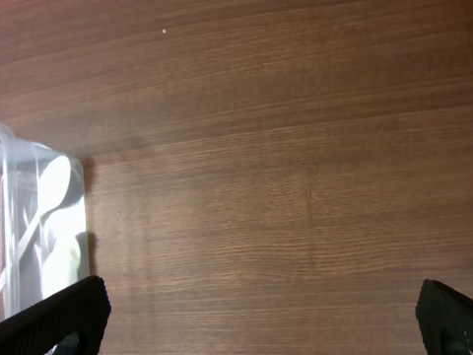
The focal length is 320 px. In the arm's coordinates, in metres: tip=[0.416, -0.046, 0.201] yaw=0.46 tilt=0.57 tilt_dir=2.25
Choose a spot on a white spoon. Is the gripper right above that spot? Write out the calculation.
White spoon: pixel (53, 181)
Going straight down, the gripper lands at: (293, 241)
Error right in the image ≈ -0.252 m
Error up in the image ≈ 0.057 m
Image right, in the arm's axes = (cos(yaw), sin(yaw)) = (cos(0.46), sin(0.46)) = (0.896, 0.444)
Image up, in the arm's axes = (-sin(yaw), cos(yaw)) = (-0.444, 0.896)
Move = error right × image right + error up × image up = -0.252 × (0.896, 0.444) + 0.057 × (-0.444, 0.896) = (-0.251, -0.061) m
New position = tip + move = (0.416, -0.046) + (-0.251, -0.061) = (0.165, -0.107) m
Length of the move = √((-0.251)² + (-0.061)²) = 0.258 m
Lined up (within 0.02 m)? 0.258 ≥ 0.02, so no
